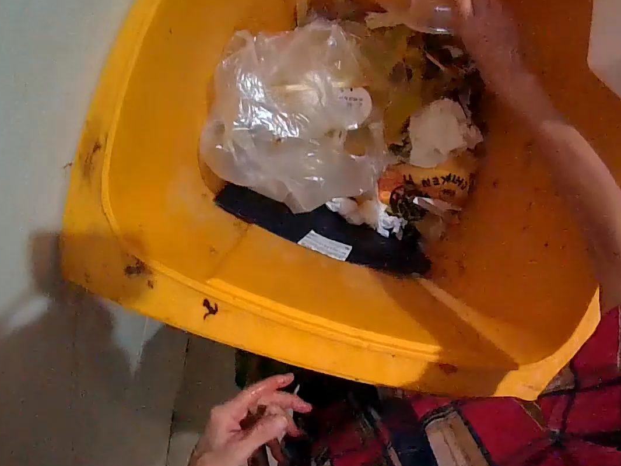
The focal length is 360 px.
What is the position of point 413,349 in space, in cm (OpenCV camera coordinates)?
(9.3, 10.7, 30.8)

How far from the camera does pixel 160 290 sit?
0.949 ft

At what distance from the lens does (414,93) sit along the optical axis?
0.66 metres

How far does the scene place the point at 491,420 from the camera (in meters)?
0.21

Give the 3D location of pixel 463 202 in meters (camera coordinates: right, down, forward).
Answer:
(0.302, -0.061, 0.669)

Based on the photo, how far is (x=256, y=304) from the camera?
0.966 feet

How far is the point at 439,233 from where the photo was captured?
2.314ft

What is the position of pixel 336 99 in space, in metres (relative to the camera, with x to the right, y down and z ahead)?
(0.034, -0.188, 0.485)

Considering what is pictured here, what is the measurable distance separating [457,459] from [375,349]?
0.12m

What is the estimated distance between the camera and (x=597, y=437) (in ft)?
0.44

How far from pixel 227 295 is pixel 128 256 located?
94 millimetres

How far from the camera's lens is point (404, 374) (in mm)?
306

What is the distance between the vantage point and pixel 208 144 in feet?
1.65

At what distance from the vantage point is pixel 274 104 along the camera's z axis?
46.0cm
